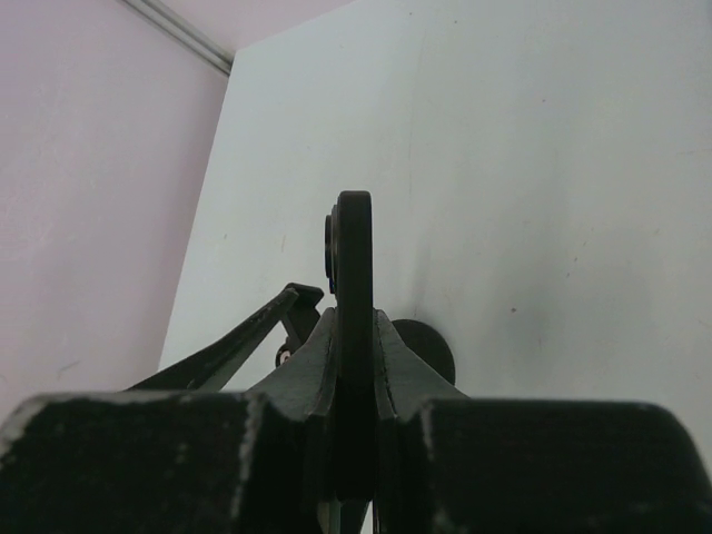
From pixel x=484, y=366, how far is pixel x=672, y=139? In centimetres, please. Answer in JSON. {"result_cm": 25.2}
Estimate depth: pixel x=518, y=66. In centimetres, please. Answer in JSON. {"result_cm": 46.2}
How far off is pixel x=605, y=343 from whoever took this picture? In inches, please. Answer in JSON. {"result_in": 14.0}
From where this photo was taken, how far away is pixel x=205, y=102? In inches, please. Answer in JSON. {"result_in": 33.2}
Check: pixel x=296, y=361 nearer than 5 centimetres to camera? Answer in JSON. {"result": false}
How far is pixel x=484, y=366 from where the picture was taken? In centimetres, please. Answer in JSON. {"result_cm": 41.0}
